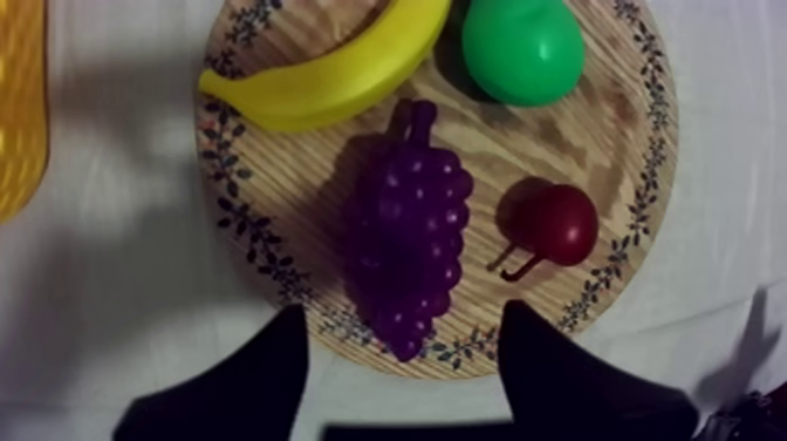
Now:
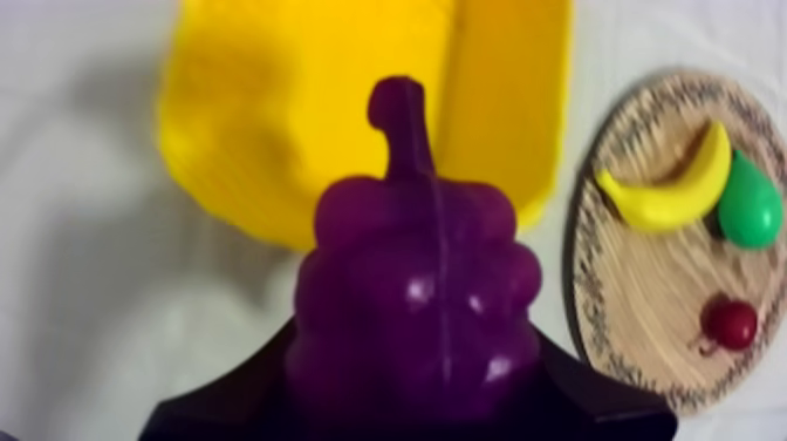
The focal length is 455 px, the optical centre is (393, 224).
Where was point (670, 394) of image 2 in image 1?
[475, 344]
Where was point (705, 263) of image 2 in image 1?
[480, 143]
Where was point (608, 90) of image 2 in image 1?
out of view
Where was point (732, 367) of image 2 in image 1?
[590, 282]
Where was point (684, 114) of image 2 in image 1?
out of view
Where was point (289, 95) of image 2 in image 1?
out of view
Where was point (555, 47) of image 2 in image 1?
out of view
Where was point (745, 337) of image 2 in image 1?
[570, 244]
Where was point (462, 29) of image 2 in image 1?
out of view
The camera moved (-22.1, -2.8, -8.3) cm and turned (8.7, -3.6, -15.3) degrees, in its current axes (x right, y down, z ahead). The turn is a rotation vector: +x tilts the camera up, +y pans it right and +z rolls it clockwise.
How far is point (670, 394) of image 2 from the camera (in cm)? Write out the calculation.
In image 1: (475, 344)
Lens distortion: too large to triangulate
Depth ≈ 34.9 cm
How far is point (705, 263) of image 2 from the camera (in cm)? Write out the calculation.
In image 1: (480, 143)
Lens distortion: too large to triangulate
Depth ≈ 35.3 cm
